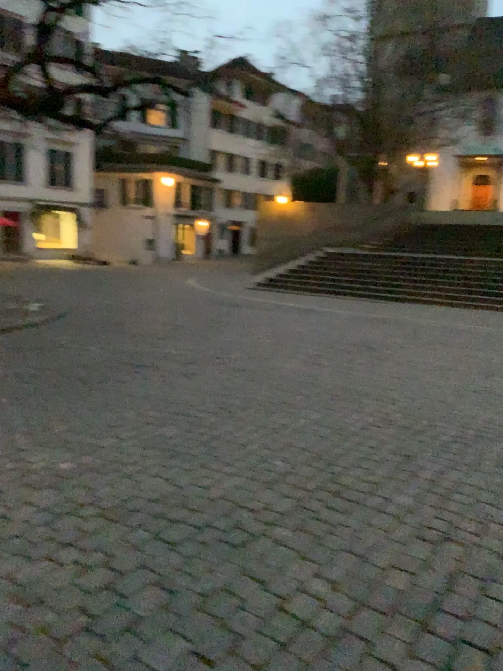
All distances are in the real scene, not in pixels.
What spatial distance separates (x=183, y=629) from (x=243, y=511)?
944 millimetres

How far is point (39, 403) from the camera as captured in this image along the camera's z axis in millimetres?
4629

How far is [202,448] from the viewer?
382 cm

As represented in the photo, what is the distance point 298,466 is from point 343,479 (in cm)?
31

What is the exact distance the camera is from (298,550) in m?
2.54

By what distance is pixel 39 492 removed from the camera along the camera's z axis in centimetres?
301

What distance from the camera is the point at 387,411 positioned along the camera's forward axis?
4.80 metres

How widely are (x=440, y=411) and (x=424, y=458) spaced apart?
1.20 meters

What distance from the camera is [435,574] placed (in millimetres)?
2391

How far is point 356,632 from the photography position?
6.60 ft

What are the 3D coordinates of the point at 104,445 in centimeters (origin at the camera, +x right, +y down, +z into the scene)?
(-98, 79, 377)

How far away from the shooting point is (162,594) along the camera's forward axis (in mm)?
2170

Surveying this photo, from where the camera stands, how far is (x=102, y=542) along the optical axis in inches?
99.3

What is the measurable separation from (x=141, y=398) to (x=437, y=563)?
3.07 metres

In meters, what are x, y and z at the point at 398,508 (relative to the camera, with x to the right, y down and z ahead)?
(0.79, 0.96, 2.99)

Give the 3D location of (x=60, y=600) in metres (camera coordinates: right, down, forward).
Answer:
(-0.72, 1.03, 2.12)

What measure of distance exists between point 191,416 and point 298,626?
2593mm
